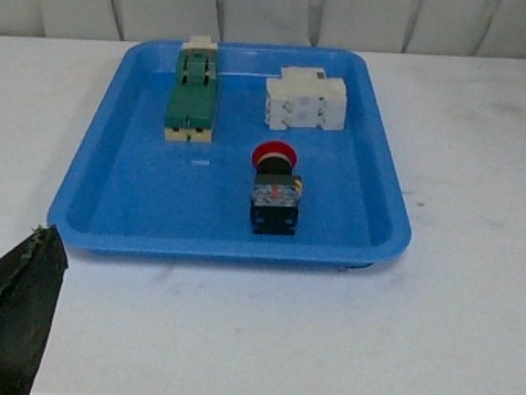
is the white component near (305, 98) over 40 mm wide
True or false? True
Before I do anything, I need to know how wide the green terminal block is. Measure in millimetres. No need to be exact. Roughly 43 mm
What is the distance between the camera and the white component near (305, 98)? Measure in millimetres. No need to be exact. Roughly 591 mm
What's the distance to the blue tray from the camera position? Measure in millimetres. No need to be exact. Roughly 518 mm
